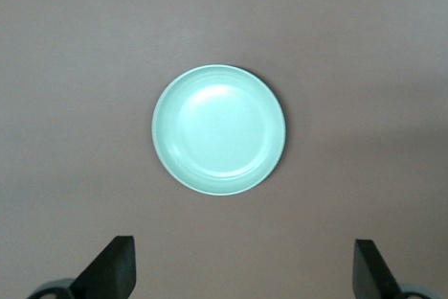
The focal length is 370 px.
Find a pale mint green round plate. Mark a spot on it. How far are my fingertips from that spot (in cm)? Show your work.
Where the fingertips would meet: pixel (245, 257), depth ≈ 16.4 cm
Pale mint green round plate: pixel (218, 126), depth ≈ 57.6 cm
Ahead = object depth − fingertip depth = 57.6 − 16.4 = 41.2 cm
Right of the fingertips ≈ -6.8 cm
Down from the fingertips ≈ -4.7 cm
Total distance = √(ahead² + right² + down²) = √(41.2² + (-6.8)² + (-4.7)²) = 42.0 cm
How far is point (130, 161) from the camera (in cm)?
59.5
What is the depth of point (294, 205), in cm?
59.4
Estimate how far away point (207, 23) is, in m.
0.559
